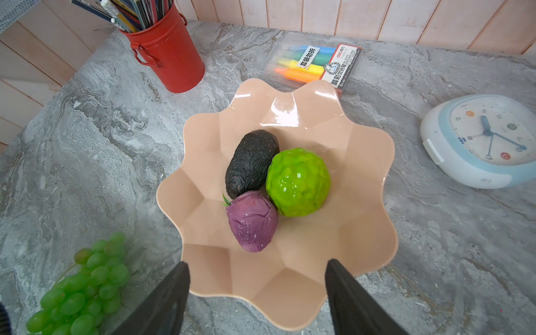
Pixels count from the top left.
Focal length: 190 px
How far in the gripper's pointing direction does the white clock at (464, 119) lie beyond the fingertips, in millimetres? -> 142 millimetres.
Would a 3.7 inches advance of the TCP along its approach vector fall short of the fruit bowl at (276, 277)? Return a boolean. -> False
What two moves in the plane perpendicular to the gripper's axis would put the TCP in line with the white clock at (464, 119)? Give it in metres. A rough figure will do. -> 0.24 metres to the right, 0.04 metres up.
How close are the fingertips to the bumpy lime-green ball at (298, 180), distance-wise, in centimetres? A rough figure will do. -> 10 centimetres.
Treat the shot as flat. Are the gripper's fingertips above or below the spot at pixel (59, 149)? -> Below.
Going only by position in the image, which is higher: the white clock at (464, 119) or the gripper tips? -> The white clock at (464, 119).
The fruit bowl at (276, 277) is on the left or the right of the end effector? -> Right.
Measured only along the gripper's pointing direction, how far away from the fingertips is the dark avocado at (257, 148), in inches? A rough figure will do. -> 6 inches.
